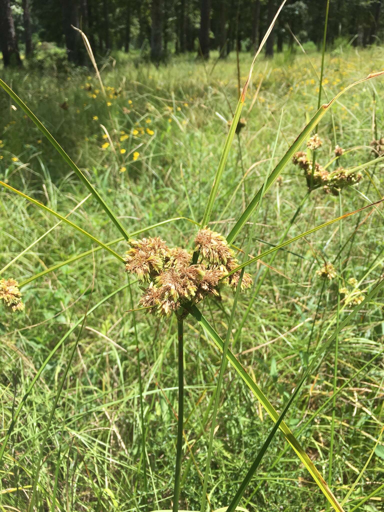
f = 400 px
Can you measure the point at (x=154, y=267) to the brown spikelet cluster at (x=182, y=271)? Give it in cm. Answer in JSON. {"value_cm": 1.3}
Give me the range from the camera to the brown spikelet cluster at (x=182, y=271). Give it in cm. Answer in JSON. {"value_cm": 17.3}
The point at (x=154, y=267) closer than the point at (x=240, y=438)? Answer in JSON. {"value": true}
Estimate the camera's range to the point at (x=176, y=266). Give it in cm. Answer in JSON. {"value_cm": 17.4}
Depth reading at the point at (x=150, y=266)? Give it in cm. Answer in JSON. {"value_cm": 17.7}
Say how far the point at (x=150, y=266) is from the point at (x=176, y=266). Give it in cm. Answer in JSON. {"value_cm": 1.1}
